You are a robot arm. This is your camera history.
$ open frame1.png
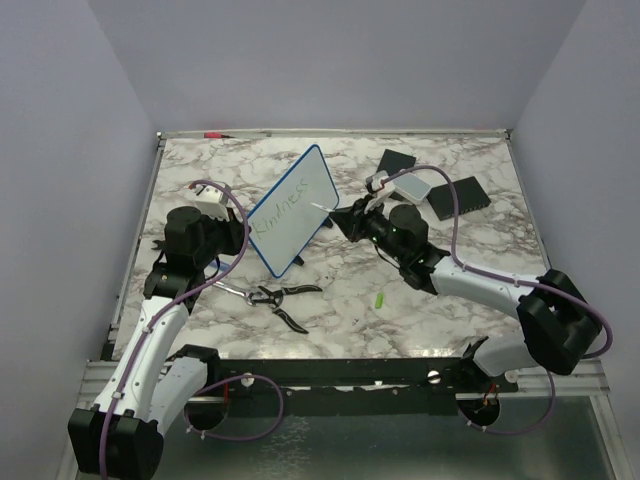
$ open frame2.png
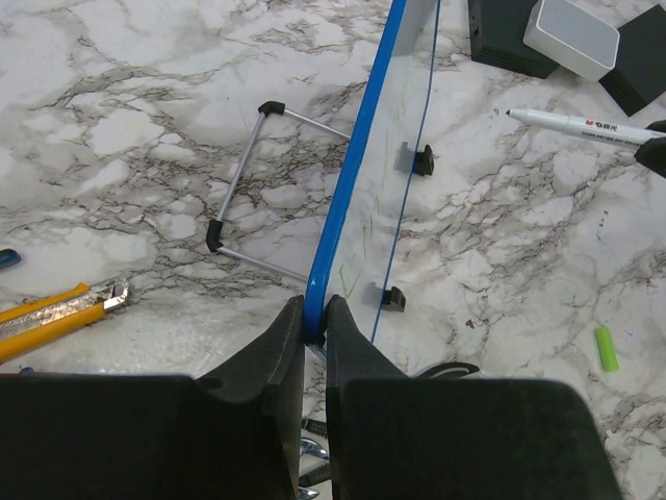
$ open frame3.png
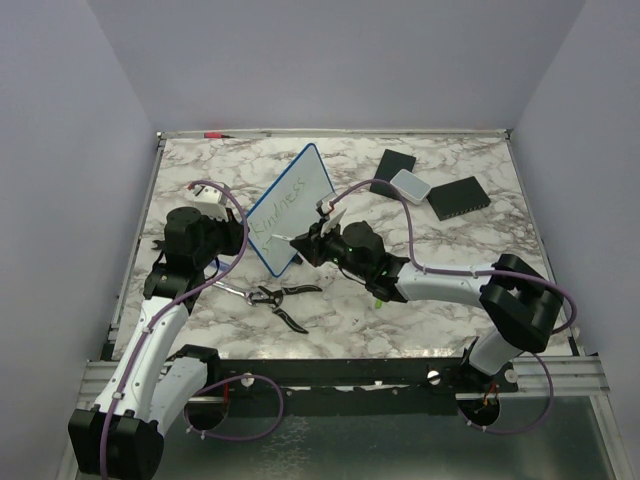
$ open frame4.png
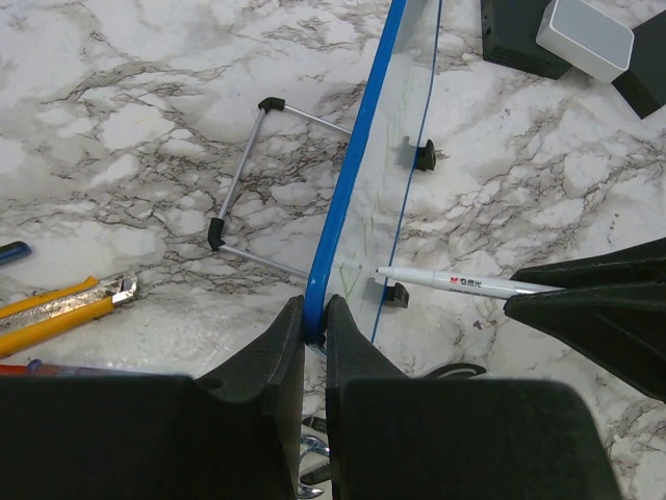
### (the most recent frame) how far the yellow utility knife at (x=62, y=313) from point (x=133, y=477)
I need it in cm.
31.0

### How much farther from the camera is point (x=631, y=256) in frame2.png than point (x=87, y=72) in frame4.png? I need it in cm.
9.4

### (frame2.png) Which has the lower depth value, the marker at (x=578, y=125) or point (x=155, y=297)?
marker at (x=578, y=125)

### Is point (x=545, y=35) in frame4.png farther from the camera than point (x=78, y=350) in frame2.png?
yes

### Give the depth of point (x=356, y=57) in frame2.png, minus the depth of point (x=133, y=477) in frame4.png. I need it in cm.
39.6

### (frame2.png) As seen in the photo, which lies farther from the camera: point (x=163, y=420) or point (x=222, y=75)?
point (x=222, y=75)

